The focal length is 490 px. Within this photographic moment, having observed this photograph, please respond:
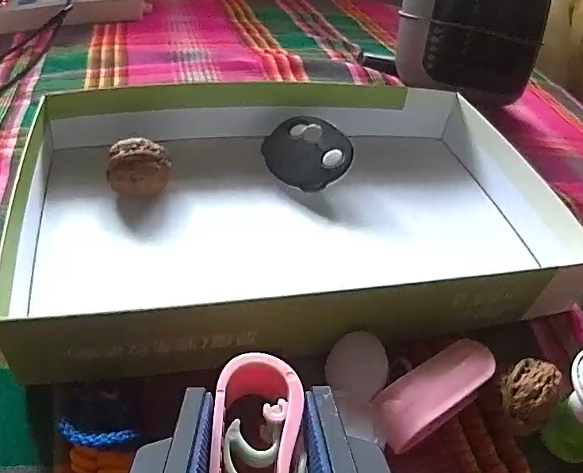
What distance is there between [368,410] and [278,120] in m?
0.175

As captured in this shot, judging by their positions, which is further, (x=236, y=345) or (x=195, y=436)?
(x=236, y=345)

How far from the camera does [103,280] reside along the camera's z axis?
0.181 meters

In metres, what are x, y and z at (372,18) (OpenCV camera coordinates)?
(0.096, -0.254, 0.523)

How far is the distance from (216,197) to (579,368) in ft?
0.565

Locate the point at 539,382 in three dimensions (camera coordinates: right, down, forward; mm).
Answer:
(86, 48, 147)

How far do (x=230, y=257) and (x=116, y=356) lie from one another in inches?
2.81

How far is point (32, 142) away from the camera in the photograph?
0.631 feet

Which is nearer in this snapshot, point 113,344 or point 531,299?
point 113,344

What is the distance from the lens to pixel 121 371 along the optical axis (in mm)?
150

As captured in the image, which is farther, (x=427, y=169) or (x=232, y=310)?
(x=427, y=169)

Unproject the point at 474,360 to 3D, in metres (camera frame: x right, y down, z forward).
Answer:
(0.063, 0.041, 0.154)

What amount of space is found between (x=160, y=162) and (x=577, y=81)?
807mm

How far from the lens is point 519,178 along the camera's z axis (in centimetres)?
24.3

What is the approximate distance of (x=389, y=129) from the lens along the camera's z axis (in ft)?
0.957

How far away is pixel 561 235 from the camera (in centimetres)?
21.4

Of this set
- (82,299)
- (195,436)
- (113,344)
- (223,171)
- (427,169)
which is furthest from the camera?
(427,169)

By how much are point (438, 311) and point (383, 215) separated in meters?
0.077

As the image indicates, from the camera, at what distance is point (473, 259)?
227mm

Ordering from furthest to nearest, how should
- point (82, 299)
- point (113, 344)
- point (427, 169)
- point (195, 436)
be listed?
point (427, 169)
point (82, 299)
point (113, 344)
point (195, 436)

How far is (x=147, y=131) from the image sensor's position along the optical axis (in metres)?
0.250

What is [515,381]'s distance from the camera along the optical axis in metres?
0.150

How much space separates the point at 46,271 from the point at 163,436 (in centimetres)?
8.6
